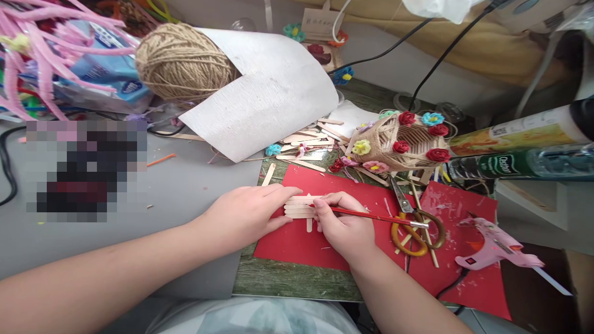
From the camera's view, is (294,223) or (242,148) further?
(294,223)

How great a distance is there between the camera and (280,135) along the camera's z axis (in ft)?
0.831

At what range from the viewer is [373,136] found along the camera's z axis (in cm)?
25.8

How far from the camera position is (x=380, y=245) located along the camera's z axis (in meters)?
0.311

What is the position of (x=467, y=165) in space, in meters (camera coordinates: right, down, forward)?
(0.394, -0.003, 0.388)

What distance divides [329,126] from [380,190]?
204 millimetres

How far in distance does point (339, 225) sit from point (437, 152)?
205 millimetres

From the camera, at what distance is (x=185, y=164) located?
0.751ft

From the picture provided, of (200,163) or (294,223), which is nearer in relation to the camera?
(200,163)

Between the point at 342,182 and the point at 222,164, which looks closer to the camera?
the point at 222,164

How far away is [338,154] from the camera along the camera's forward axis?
317 millimetres

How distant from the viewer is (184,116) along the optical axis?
0.571 ft

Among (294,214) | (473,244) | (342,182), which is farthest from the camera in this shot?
(473,244)

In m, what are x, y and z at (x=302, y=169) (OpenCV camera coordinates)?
(0.009, 0.007, 0.287)

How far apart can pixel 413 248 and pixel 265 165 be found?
36.6cm

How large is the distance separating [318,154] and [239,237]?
0.224m

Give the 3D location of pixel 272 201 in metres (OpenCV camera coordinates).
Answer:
(-0.032, 0.059, 0.189)

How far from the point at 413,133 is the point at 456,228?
0.310 metres

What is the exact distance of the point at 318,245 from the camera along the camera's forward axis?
10.42 inches

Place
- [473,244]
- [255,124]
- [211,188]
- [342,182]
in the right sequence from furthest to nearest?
[473,244], [342,182], [211,188], [255,124]

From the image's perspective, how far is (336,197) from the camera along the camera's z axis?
236mm

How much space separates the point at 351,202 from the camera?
0.745 feet

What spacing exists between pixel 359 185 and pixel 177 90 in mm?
348
